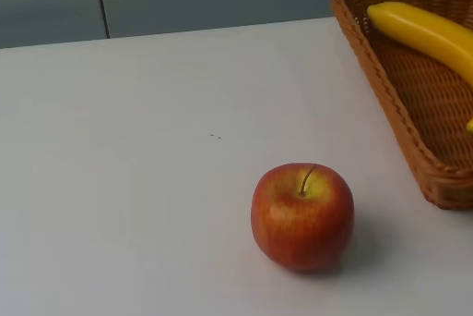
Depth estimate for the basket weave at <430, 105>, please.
I'd say 54.3 centimetres.

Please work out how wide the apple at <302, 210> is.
My estimate is 7.5 centimetres.

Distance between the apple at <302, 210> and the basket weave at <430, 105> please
My estimate is 22.8 centimetres.

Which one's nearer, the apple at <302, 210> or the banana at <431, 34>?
I'd say the apple.

